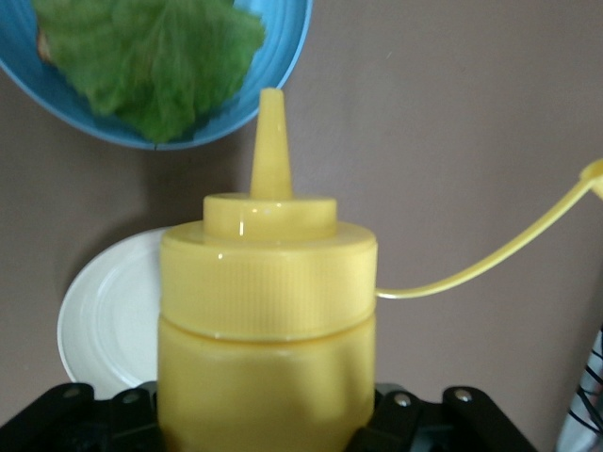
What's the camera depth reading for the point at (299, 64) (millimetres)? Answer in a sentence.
By my estimate, the point at (299, 64) is 266 mm from the camera.
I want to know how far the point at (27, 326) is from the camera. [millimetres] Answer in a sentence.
The distance between the lens and the point at (27, 326) is 293 mm.
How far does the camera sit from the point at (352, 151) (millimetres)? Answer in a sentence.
The photo places the point at (352, 151) at a depth of 297 mm.
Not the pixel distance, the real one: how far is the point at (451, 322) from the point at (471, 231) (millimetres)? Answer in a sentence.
The 3D distance between the point at (451, 322) and the point at (471, 231) comes to 103 mm.
